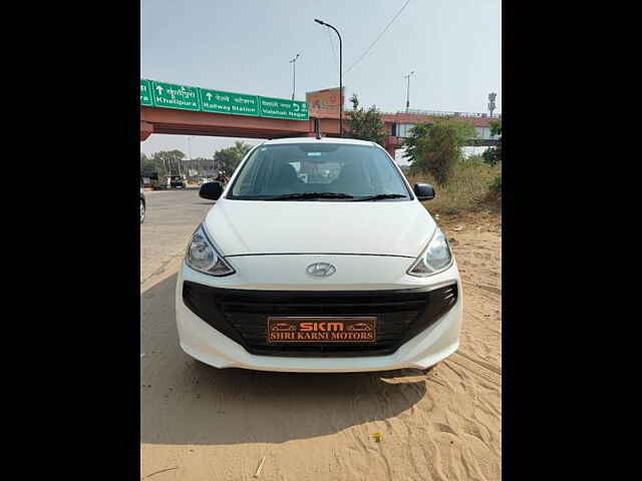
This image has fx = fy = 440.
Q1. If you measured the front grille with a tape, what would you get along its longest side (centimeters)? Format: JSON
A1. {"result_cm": 139}

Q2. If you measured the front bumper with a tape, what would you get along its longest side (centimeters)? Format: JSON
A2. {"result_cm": 150}

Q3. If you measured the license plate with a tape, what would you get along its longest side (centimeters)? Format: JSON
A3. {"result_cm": 56}

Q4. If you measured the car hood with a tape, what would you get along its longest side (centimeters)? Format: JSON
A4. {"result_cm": 137}

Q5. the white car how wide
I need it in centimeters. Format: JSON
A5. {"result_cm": 148}

